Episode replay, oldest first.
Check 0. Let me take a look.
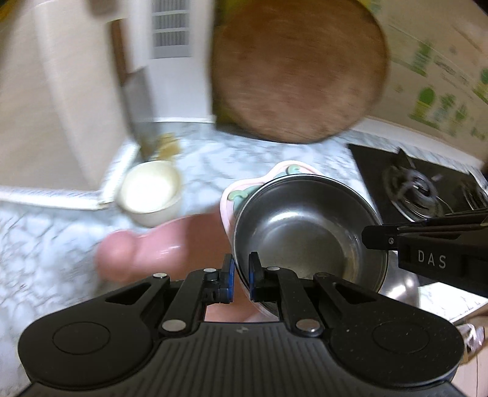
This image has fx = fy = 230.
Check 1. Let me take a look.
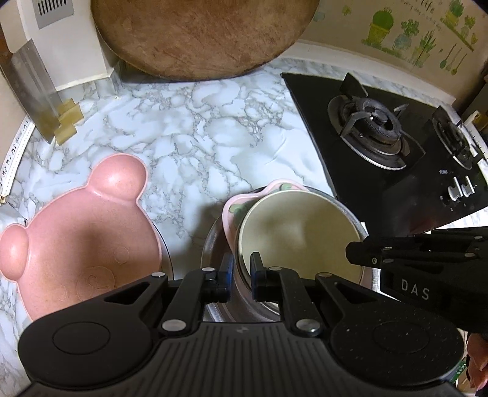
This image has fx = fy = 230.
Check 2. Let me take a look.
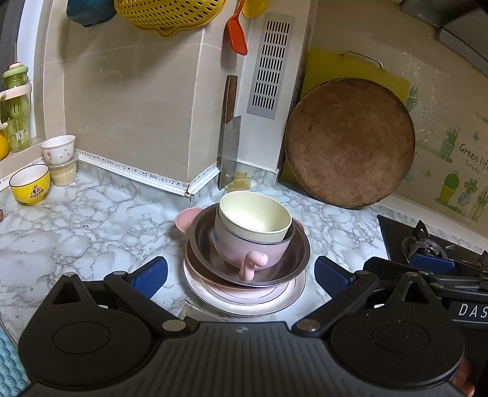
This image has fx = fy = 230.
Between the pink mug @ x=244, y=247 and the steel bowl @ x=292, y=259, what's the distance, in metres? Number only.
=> 0.091
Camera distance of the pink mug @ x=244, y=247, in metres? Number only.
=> 0.294
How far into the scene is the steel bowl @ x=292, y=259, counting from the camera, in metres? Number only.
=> 0.337
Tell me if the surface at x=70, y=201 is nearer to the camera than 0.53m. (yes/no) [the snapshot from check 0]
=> yes
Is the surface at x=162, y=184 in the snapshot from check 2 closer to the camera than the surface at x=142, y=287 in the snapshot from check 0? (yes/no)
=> no
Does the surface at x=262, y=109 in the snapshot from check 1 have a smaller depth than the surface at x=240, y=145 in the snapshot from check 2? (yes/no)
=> yes
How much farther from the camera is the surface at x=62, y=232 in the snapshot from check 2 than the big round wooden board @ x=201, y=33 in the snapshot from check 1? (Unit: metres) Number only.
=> 0.062
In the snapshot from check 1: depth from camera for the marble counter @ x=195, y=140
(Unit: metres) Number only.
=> 0.332
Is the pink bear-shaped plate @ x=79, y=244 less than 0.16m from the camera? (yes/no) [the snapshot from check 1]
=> no
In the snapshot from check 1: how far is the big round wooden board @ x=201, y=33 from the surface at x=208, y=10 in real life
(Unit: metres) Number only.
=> 0.047
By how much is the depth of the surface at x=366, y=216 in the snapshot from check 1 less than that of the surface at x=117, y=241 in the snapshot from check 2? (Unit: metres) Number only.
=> 0.089
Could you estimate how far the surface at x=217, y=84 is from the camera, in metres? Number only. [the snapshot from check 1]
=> 0.404
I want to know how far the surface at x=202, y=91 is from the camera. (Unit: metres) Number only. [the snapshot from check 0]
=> 0.420
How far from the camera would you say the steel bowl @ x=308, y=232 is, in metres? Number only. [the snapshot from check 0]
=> 0.190
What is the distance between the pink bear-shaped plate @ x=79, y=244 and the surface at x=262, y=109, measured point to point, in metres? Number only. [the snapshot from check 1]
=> 0.351
